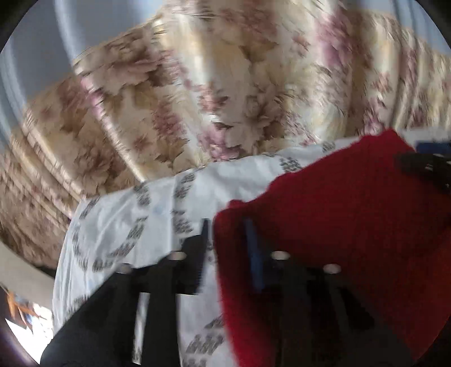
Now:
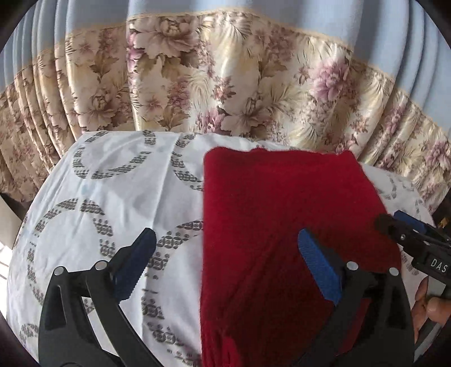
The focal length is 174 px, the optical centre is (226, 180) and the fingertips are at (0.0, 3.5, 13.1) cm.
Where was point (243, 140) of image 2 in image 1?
[259, 158]
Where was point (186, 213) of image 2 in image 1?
[210, 307]
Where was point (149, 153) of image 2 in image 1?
[146, 220]
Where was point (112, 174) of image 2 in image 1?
[112, 261]
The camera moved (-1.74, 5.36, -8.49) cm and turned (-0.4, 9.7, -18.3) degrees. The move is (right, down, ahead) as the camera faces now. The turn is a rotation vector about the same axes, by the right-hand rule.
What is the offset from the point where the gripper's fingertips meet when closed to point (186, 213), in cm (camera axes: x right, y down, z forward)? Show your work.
Same point in image 1: (210, 307)
Lens distortion: too large to triangulate
Depth ≈ 19.7 cm
Right of the camera = (x - centre x) × depth / focal length = (186 - 226) × 19.7 / 174 = -4.5 cm
Down from the camera = (y - centre y) × depth / focal length = (213 - 180) × 19.7 / 174 = 3.7 cm
Offset = (right, down, depth) - fingertips = (-4.5, 3.7, 19.7) - (0.0, 3.5, 13.1) = (-4.5, 0.2, 6.6) cm
Between the fingers? no
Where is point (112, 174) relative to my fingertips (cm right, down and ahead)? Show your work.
Same point in image 1: (112, 261)
Lens distortion: too large to triangulate
Depth ≈ 21.8 cm
Right of the camera ≈ -16.8 cm
Down from the camera ≈ -1.0 cm
Offset = (right, down, depth) - fingertips = (-16.8, -1.0, 21.8) - (0.0, 3.5, 13.1) = (-16.8, -4.5, 8.7) cm
Between the fingers? no
